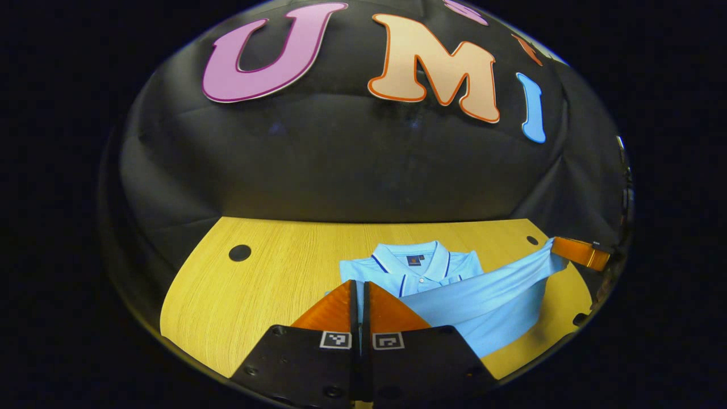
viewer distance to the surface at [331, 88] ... 10 inches
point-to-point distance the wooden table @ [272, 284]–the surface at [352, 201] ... 10 inches
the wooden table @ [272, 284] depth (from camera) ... 10 inches
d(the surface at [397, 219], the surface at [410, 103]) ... 12 inches
